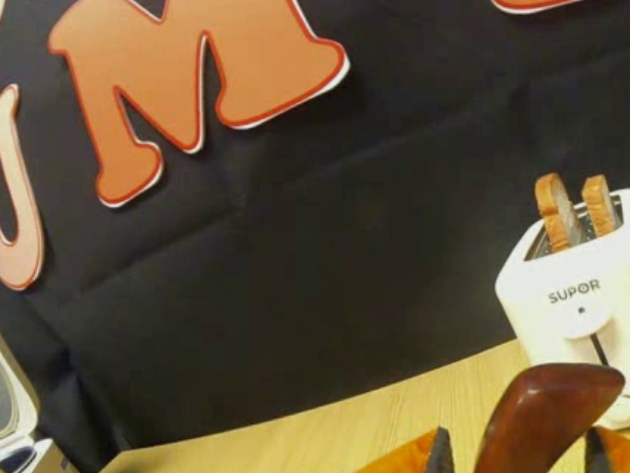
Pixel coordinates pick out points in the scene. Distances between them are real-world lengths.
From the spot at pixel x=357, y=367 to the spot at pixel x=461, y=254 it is 22.8 cm.
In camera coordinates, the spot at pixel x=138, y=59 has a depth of 53.5 cm.
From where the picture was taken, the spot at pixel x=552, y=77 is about 42.7 cm away.
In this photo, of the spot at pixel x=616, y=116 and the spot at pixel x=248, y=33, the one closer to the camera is the spot at pixel x=616, y=116.
